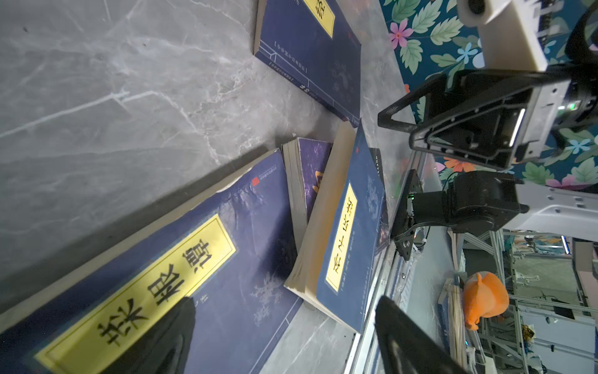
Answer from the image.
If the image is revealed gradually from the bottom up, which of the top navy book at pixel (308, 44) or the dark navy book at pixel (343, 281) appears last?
The top navy book

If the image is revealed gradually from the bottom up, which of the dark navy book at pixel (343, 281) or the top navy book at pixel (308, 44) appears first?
The dark navy book

